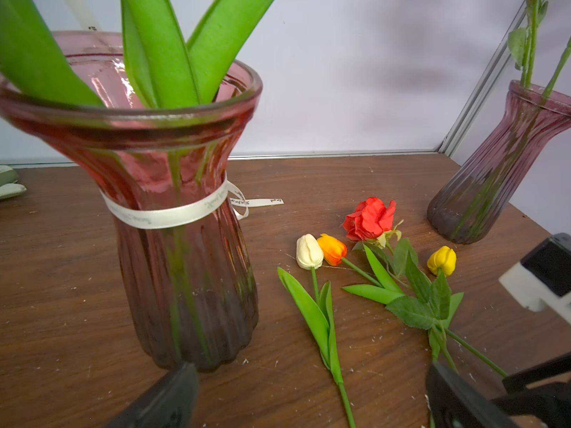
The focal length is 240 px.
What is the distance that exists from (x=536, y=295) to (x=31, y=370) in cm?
39.2

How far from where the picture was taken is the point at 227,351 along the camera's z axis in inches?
7.86

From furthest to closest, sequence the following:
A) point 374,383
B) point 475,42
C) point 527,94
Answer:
1. point 475,42
2. point 527,94
3. point 374,383

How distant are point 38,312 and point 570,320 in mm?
429

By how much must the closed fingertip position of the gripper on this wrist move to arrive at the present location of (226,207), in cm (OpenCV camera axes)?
(-4.3, -6.0, 5.3)

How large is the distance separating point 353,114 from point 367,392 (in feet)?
1.64

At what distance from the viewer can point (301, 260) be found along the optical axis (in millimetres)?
305

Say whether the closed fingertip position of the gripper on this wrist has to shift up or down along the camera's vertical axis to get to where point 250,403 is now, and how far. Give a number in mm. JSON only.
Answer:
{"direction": "down", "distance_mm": 98}

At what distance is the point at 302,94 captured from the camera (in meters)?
0.48

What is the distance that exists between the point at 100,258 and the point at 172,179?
25.9 centimetres

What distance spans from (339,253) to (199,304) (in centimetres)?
19.8

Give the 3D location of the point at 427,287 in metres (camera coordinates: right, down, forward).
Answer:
(0.170, 0.083, 0.268)

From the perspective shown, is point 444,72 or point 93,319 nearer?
point 93,319

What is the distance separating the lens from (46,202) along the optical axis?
34.9cm

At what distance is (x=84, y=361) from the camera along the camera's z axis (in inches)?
8.56

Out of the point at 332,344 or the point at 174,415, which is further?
the point at 332,344

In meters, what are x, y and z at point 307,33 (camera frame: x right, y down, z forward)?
(0.039, -0.281, 0.421)

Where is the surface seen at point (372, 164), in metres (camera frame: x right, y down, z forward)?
(0.210, -0.109, 0.563)

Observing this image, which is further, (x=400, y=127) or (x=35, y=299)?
(x=400, y=127)

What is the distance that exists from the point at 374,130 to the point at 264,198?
349 millimetres

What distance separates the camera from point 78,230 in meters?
0.32

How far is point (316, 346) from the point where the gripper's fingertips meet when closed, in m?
0.17

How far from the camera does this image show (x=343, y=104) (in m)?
0.52

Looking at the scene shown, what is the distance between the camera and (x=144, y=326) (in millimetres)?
177

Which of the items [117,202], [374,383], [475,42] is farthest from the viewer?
[475,42]

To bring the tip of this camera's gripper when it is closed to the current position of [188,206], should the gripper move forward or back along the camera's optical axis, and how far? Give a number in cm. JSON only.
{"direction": "forward", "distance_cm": 3.0}

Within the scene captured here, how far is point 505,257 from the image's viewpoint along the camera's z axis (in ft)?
1.27
